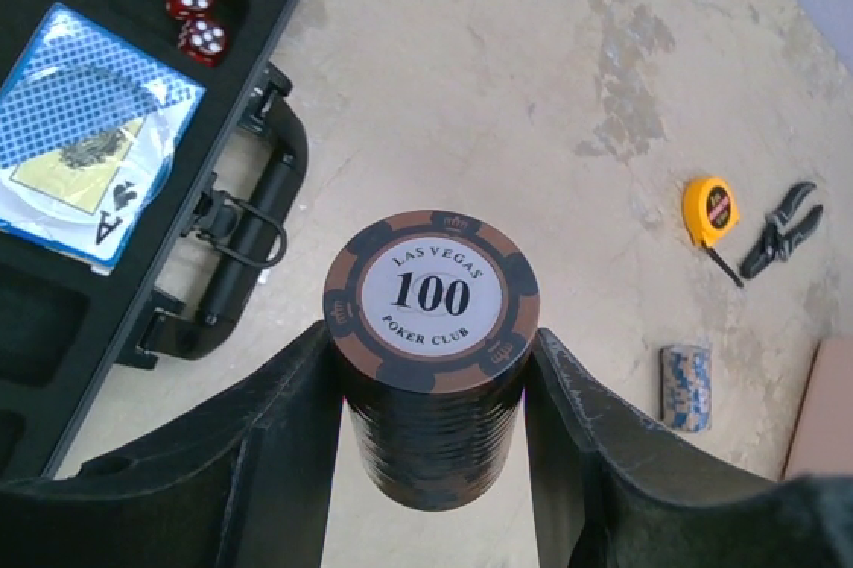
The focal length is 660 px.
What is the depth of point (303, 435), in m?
0.104
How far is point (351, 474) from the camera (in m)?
0.403
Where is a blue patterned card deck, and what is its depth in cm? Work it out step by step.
Location: (55, 172)
Edges: (17, 234), (127, 44)
Span in pixels = √((127 - 17)² + (234 - 44)²) = 220 px
Actual span ≈ 8.8 cm
Distance from the camera = focal length · actual span / span in pixels = 660 · 8.8 / 220 = 26.4 cm
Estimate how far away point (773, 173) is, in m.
0.702
